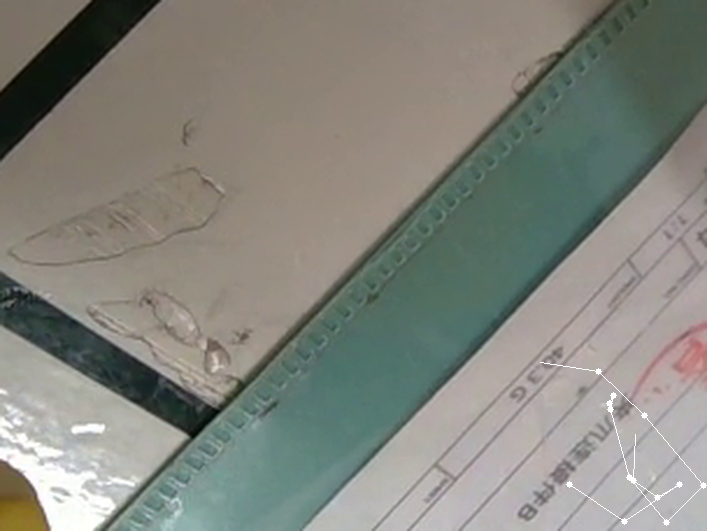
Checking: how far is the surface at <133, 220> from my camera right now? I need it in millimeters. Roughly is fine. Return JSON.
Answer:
{"answer_mm": 84}
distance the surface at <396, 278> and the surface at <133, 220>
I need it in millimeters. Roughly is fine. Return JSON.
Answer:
{"answer_mm": 29}
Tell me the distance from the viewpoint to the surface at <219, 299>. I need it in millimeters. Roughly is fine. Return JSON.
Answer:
{"answer_mm": 92}
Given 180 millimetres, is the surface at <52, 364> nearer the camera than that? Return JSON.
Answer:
{"answer": true}
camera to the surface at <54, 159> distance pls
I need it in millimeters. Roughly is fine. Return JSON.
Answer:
{"answer_mm": 79}
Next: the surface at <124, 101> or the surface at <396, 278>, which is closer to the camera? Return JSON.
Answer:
{"answer": "surface at <124, 101>"}
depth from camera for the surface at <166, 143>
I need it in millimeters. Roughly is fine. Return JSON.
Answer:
{"answer_mm": 82}
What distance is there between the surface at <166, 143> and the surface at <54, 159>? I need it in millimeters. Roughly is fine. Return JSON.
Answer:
{"answer_mm": 9}
